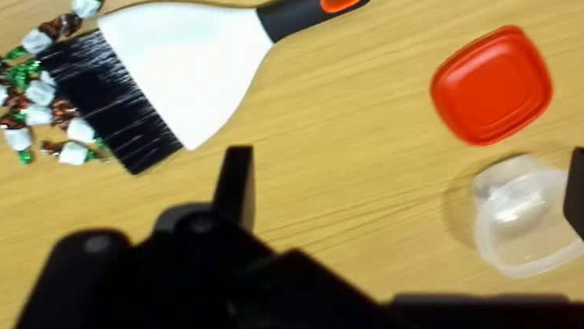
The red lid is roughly 112 mm across.
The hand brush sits 509 mm from the camera.
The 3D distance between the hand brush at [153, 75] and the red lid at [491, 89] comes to 329 mm.
